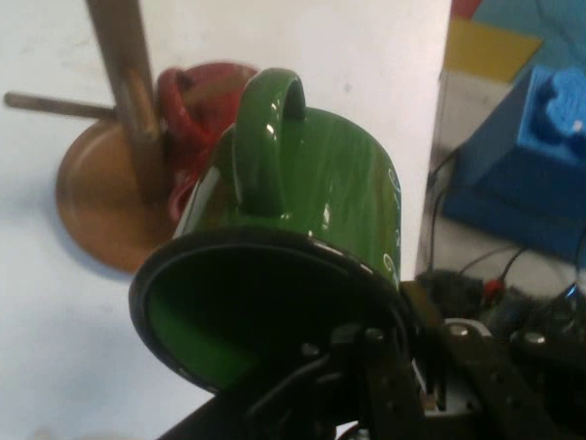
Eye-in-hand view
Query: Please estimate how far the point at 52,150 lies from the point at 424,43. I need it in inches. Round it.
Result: 14 inches
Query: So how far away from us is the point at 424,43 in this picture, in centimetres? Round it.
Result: 57 centimetres
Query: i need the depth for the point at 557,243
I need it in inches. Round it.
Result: 41 inches
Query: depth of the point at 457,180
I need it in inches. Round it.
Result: 42 inches
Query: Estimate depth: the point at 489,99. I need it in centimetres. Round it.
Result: 121 centimetres
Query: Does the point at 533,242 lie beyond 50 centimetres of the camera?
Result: yes
